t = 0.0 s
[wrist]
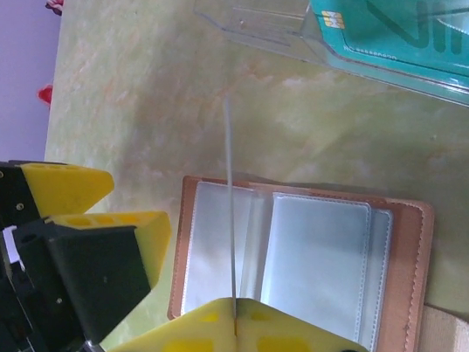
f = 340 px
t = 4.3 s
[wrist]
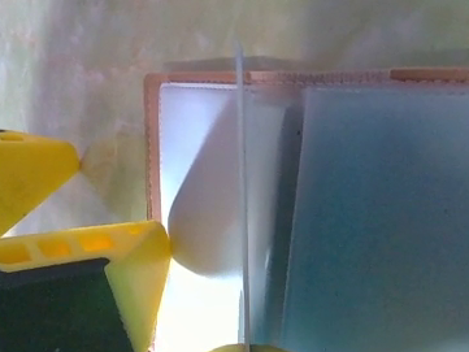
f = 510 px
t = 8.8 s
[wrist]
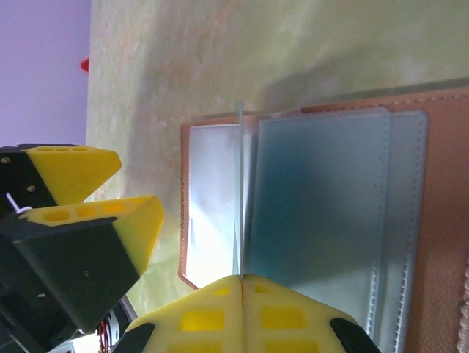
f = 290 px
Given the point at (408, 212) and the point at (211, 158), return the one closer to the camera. the point at (408, 212)
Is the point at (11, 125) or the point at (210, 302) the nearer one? the point at (210, 302)
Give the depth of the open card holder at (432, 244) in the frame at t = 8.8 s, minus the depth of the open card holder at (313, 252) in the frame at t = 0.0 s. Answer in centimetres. -9.7cm
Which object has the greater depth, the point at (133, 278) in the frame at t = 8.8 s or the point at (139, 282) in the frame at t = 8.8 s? the point at (139, 282) in the frame at t = 8.8 s
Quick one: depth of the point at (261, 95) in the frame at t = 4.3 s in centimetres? approx. 13.7cm
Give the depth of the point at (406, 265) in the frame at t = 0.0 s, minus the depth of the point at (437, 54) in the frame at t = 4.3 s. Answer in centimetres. 4.4cm
